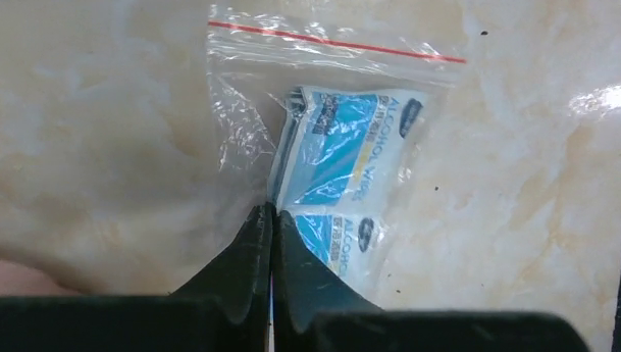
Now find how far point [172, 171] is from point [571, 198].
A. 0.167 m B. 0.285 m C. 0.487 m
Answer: A
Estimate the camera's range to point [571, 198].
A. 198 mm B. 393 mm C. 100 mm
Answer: A
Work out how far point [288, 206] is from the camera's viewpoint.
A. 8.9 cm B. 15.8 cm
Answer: B
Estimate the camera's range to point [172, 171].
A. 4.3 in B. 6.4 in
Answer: B
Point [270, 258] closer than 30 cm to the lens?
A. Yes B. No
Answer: A
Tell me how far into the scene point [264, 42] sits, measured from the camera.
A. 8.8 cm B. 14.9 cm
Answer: B
